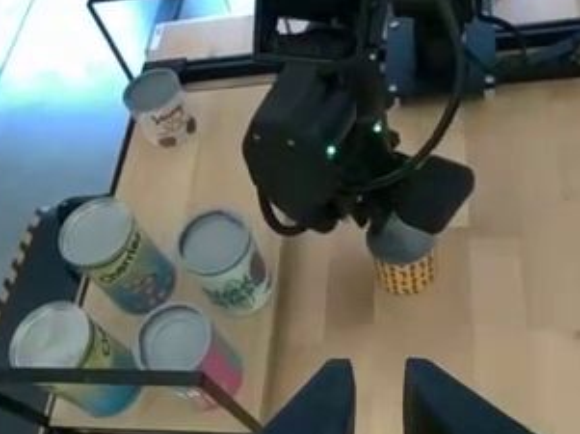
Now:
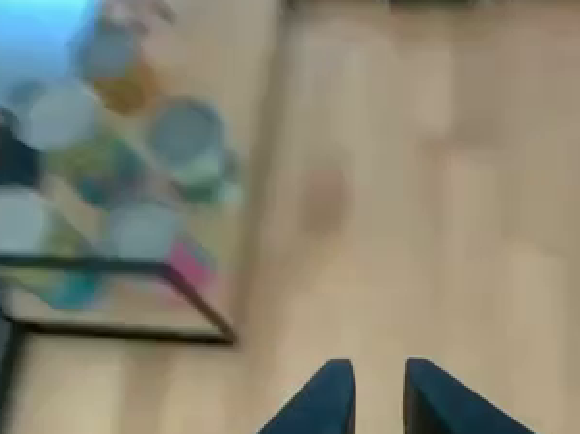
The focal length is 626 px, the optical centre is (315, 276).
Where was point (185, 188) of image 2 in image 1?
[218, 293]
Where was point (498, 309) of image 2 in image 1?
[530, 398]
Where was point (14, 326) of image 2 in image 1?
out of view
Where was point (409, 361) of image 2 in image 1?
on the gripper
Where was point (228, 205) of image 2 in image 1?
[257, 306]
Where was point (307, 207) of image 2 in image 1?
[334, 303]
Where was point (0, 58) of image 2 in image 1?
[38, 166]
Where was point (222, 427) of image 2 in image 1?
out of view
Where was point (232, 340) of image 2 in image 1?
out of view
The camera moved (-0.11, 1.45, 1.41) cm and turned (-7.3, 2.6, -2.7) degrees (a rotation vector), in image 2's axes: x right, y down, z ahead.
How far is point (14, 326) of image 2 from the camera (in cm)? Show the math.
Match in image 1: out of view, so can't triangulate
Estimated depth ≈ 57.7 cm
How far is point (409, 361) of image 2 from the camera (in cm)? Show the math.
Match in image 1: it moves with the camera, so can't triangulate
Estimated depth ≈ 11.6 cm
